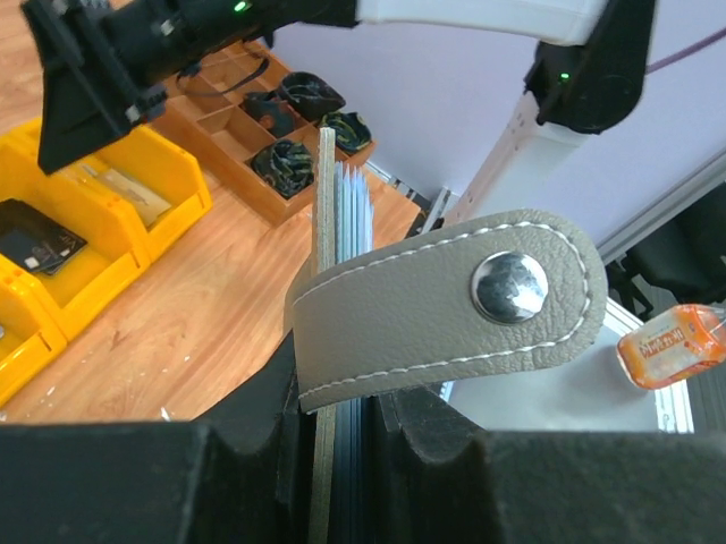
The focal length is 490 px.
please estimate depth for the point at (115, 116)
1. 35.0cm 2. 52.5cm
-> 1
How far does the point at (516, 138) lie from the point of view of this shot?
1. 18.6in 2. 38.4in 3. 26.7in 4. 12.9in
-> 1
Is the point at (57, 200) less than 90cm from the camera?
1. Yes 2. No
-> 1
